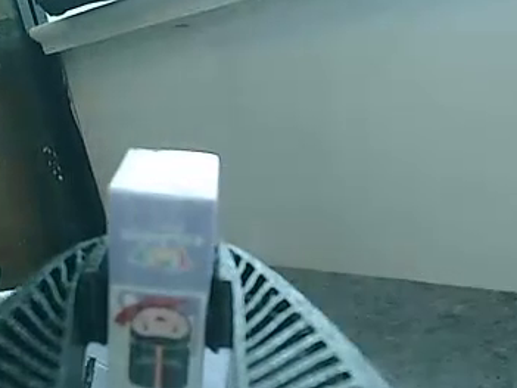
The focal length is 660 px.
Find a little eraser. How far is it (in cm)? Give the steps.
Position in the image: (164, 204)
Endpoints: (108, 316), (207, 317)
Apparent span = sqrt((207 - 108)^2 + (317 - 316)^2) = 99 px
Real span: about 1.7 cm
Depth = focal length * real span / apparent span = 660 * 1.7 / 99 = 11.3 cm
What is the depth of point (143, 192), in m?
0.108
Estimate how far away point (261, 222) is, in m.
0.606
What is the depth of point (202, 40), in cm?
56.6
